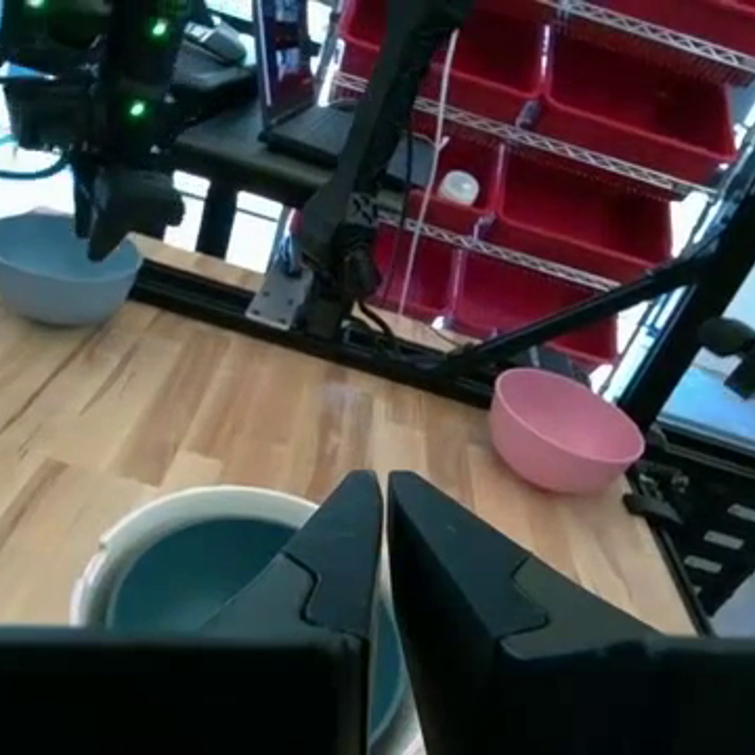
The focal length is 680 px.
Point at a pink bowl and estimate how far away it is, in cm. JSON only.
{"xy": [567, 454], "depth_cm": 61.1}
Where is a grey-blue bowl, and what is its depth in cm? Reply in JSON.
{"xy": [59, 290], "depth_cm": 62.0}
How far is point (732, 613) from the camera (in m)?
2.057
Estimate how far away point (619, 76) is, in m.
2.025
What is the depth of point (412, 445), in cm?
66.6
